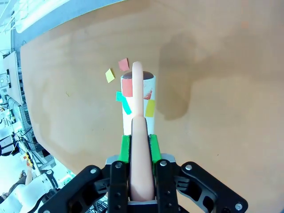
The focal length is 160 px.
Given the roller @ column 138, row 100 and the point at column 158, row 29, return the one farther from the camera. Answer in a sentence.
Given the roller @ column 138, row 100 and the point at column 158, row 29, the farther one from the lens is the point at column 158, row 29.

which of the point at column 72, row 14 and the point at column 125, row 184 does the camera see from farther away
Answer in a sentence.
When the point at column 72, row 14 and the point at column 125, row 184 are compared by camera distance, the farther is the point at column 72, row 14.

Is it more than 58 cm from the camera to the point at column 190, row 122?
No.

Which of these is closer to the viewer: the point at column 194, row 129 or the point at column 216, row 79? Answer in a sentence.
From the camera's viewpoint, the closer of the point at column 194, row 129 and the point at column 216, row 79 is the point at column 216, row 79.

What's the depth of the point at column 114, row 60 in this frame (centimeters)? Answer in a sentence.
In camera coordinates, the point at column 114, row 60 has a depth of 32.6 cm.

